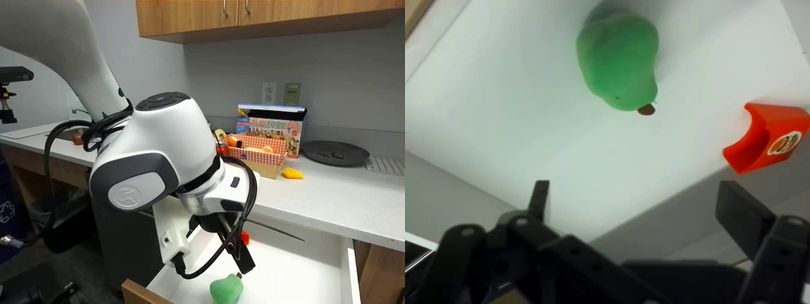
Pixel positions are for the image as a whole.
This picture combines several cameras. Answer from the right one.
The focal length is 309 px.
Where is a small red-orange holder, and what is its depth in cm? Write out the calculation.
Position in the image: (777, 136)
Opposite edges: (751, 171), (782, 105)
Apparent size = sqrt((782 - 751)^2 + (171 - 105)^2) = 73 px
True size: about 7.6 cm
Distance from the camera = focal length * true size / apparent size = 309 * 7.6 / 73 = 32.2 cm
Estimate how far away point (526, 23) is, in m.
0.254
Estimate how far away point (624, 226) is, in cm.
46.8
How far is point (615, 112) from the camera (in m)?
0.322
